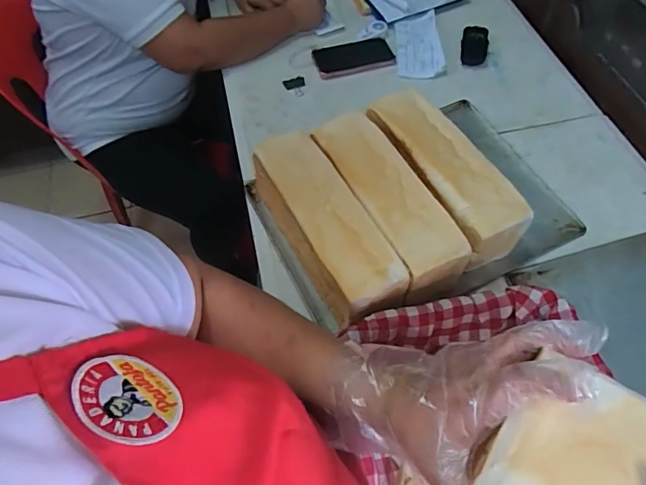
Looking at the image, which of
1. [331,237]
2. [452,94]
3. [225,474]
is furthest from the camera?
[452,94]

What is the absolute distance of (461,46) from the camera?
0.942 m

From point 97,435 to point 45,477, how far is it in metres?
0.022

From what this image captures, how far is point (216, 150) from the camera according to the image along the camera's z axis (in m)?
1.066

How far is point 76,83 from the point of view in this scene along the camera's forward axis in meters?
0.919

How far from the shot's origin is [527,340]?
1.044 feet

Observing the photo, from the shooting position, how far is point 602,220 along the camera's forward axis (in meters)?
0.730

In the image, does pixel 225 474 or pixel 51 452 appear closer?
pixel 51 452

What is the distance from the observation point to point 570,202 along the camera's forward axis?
76.0cm

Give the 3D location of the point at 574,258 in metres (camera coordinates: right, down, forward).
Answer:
(0.382, 0.024, 0.698)

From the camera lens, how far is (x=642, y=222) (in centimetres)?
71.9

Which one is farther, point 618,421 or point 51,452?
point 618,421

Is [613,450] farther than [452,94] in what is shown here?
No

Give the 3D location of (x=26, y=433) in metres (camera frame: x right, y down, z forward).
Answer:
(-0.115, 0.074, 0.178)

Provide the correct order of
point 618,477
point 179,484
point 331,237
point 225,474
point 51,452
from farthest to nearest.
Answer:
1. point 331,237
2. point 618,477
3. point 225,474
4. point 179,484
5. point 51,452

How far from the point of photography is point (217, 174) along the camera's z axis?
3.610ft

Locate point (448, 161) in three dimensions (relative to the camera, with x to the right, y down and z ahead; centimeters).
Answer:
(17.9, -11.6, 65.4)

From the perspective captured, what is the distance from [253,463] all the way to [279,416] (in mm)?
32

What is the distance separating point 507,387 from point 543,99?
0.748m

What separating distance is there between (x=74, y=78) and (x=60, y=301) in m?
0.862

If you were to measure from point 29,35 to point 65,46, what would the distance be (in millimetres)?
120

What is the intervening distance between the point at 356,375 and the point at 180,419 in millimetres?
171

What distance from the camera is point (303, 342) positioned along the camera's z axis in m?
0.387
